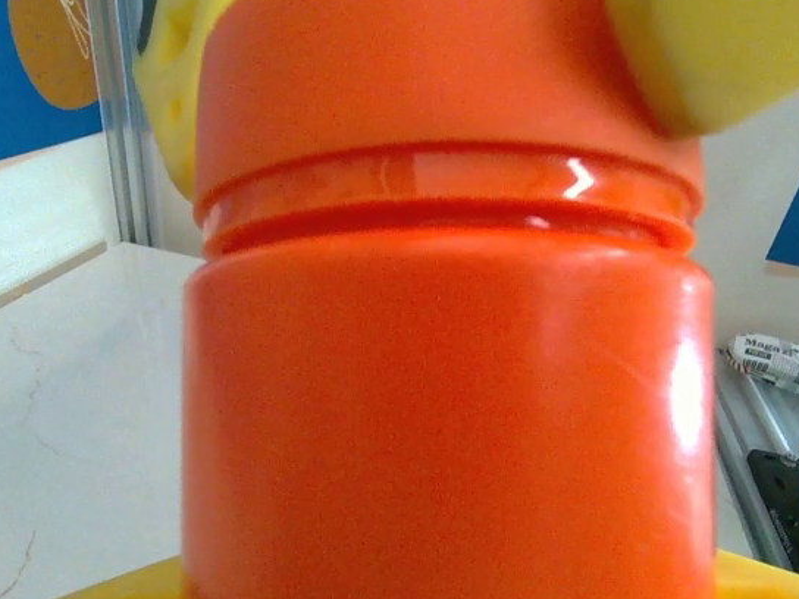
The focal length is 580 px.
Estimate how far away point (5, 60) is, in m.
0.536
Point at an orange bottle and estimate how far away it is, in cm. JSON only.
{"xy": [448, 429], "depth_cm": 4.8}
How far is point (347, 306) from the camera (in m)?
0.048
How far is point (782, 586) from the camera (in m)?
0.067
